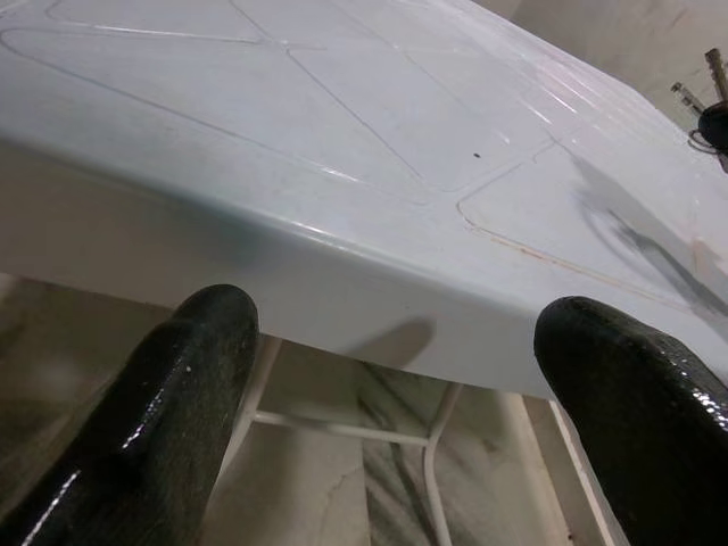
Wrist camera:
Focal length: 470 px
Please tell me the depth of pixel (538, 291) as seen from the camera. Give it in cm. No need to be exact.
15 cm

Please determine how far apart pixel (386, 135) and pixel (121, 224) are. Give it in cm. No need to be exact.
11 cm

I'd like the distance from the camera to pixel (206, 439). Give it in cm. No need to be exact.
7 cm

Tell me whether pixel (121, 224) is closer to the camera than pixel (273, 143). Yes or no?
yes

